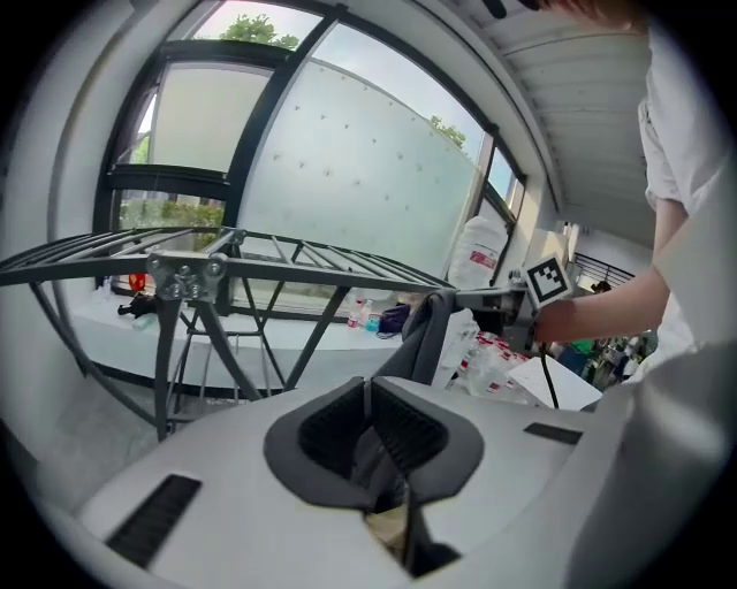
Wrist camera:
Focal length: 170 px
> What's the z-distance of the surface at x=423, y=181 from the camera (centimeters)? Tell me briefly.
The distance from the camera to the surface at x=423, y=181 is 111.3 centimeters.
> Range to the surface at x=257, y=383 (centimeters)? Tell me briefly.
The surface at x=257, y=383 is at a depth of 78.5 centimeters.
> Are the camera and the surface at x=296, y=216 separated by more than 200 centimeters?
No.
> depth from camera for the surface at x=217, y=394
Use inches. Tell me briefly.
The surface at x=217, y=394 has a depth from the camera of 27.1 inches.
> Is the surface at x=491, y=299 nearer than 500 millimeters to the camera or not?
Yes.
